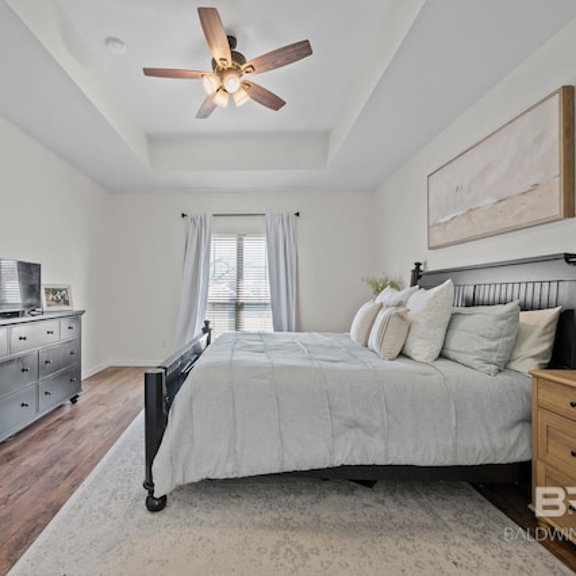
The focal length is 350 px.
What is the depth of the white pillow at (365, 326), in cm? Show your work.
Endpoints: (372, 300), (356, 344)
Real size ≈ 37.5 cm
Apparent size = sqrt((372 - 356)^2 + (344 - 300)^2) = 47 px
Distance from the camera = focal length * real size / apparent size = 350 * 37.5 / 47 = 279.3 cm
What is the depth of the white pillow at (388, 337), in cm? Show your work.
Endpoints: (400, 306), (381, 359)
Real size ≈ 36.0 cm
Apparent size = sqrt((400 - 381)^2 + (359 - 306)^2) = 56 px
Distance from the camera = focal length * real size / apparent size = 350 * 36.0 / 56 = 225.0 cm
